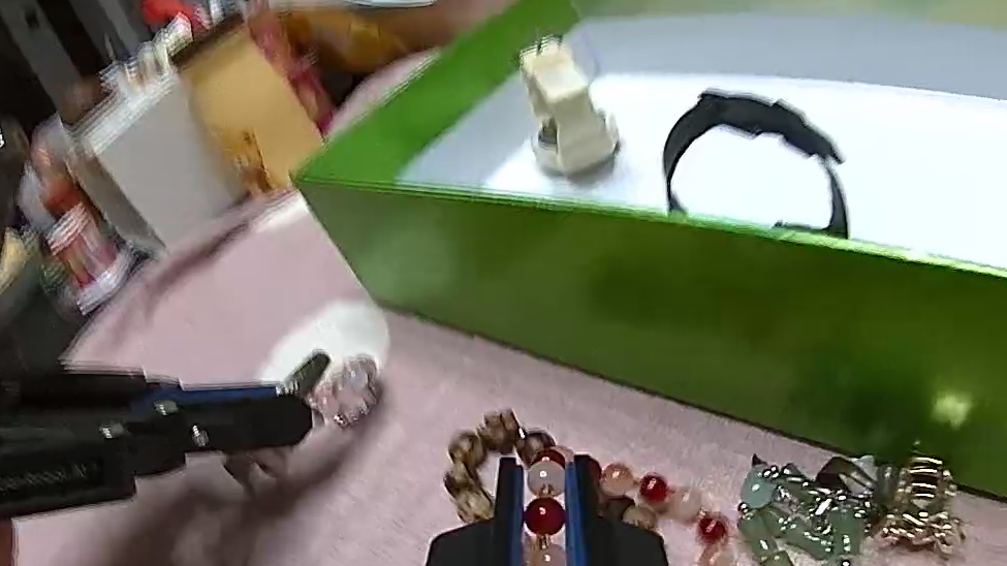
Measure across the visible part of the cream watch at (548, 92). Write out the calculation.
True size ≈ 6.4 cm
Endpoints: (524, 50), (592, 171)
Size in the image = sqrt((592 - 524)^2 + (171 - 50)^2) = 139 px
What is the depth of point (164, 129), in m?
0.400
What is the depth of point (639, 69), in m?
0.350
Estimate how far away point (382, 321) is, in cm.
27.3
